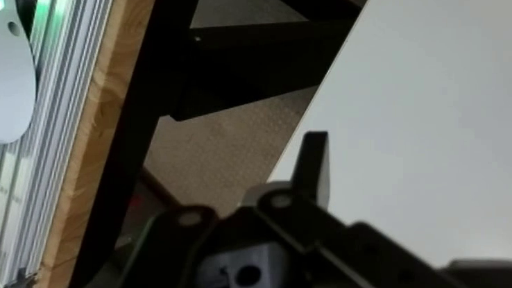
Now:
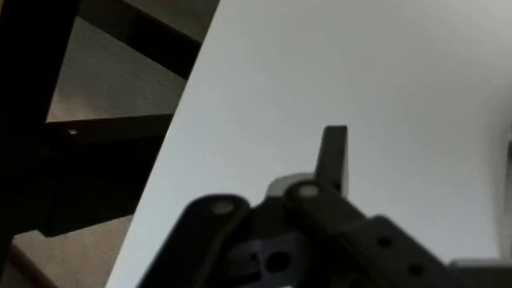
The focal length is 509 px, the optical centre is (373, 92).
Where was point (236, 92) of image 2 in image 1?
[388, 45]
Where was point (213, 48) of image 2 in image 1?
[372, 11]
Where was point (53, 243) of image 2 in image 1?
hidden
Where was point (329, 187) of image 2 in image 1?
on the gripper
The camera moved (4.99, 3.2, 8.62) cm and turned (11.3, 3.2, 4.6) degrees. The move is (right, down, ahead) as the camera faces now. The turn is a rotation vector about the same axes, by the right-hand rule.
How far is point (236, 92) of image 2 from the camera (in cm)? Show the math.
Same point in image 1: (388, 45)
Lens distortion: small
Corrected for the turn = (388, 45) rotated by (-11.3, -3.2, -4.6) degrees = (360, 146)
Shift in x = 360 − 236 = 124 px
Pixels from centre = 360 − 373 = -13 px
Depth = (focal length × move right − pixels from centre × move ahead) / shift = (509 × 4.99 − (-13) × 8.62) / 124 = (2539.91 − (-112.06)) / 124 = 2651.97 / 124 = 21.4 cm
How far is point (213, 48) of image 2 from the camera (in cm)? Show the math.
Same point in image 1: (372, 11)
Lens distortion: small
Corrected for the turn = (372, 11) rotated by (-11.3, -3.2, -4.6) degrees = (341, 113)
Shift in x = 341 − 213 = 128 px
Pixels from centre = 341 − 373 = -32 px
Depth = (focal length × move right − pixels from centre × move ahead) / shift = (509 × 4.99 − (-32) × 8.62) / 128 = (2539.91 − (-275.84)) / 128 = 2815.75 / 128 = 22.0 cm
